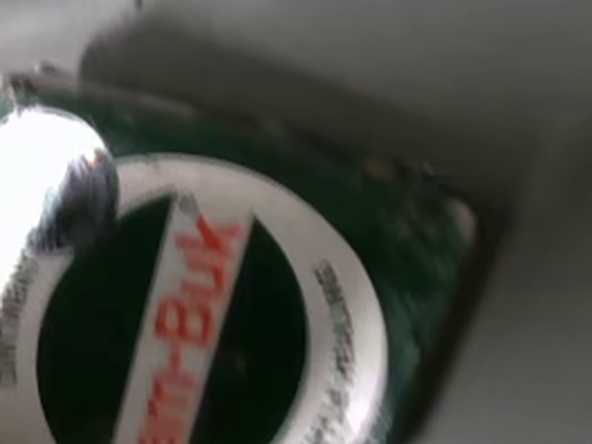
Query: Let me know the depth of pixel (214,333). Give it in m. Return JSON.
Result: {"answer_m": 0.094}
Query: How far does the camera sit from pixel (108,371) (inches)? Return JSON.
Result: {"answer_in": 3.7}
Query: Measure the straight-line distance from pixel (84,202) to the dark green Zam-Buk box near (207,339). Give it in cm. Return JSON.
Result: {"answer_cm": 2.4}
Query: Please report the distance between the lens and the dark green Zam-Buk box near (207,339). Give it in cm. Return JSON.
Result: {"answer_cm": 9.4}
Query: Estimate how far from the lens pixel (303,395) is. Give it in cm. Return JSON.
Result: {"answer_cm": 9.8}
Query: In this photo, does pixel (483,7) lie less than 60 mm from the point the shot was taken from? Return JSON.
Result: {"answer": false}
